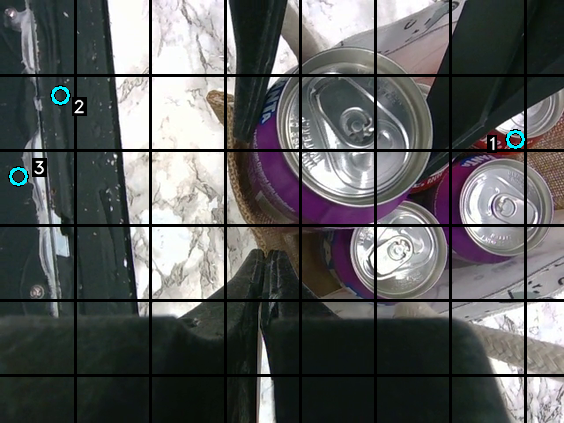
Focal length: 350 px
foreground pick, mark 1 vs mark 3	mark 1
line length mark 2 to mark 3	78 mm
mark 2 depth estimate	301 mm
